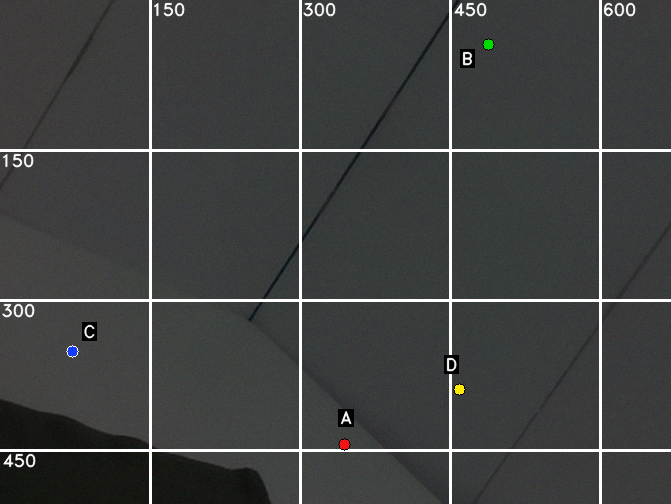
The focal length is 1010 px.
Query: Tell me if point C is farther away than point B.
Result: No
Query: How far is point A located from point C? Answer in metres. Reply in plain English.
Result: About 0.345 meters, straight-line.
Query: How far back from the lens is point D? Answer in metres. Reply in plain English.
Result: It's roughly 1.107 meters from the lens.
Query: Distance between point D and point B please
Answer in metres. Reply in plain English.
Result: Somewhere around 0.414 meters.
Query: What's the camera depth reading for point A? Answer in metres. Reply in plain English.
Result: Somewhere near 1.021 meters.
